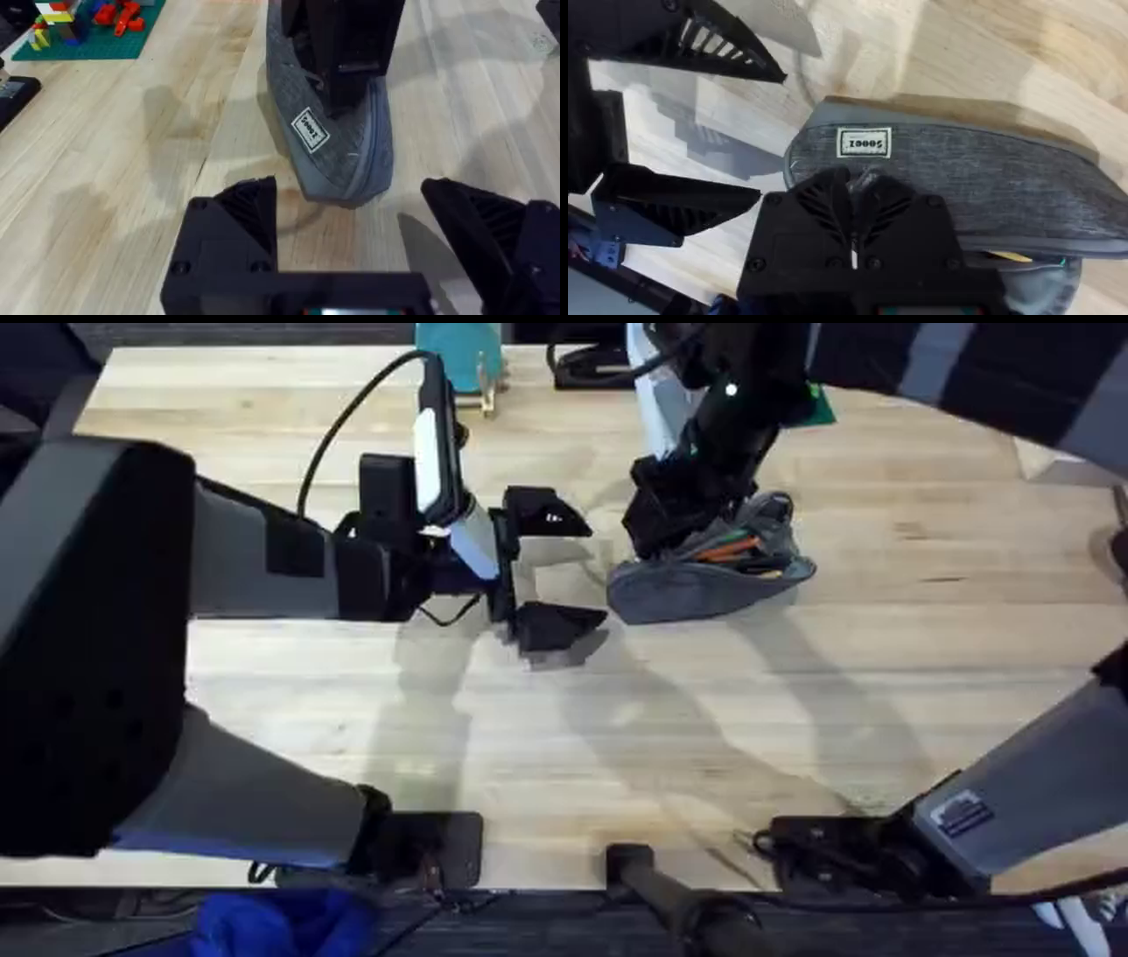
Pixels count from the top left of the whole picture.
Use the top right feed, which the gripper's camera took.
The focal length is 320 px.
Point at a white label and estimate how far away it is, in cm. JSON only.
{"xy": [861, 143], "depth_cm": 21.9}
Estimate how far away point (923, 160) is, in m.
0.212
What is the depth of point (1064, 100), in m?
0.219
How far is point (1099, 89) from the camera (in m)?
0.212
